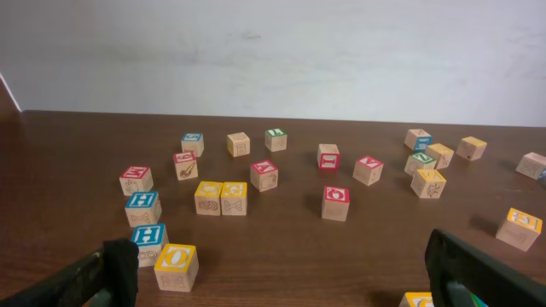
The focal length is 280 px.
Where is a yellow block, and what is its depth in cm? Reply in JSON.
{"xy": [209, 188], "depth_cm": 34.5}
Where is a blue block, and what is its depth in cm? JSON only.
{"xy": [147, 234], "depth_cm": 27.3}
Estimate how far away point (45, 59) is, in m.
0.571
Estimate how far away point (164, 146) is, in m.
0.504
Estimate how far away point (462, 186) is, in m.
0.426
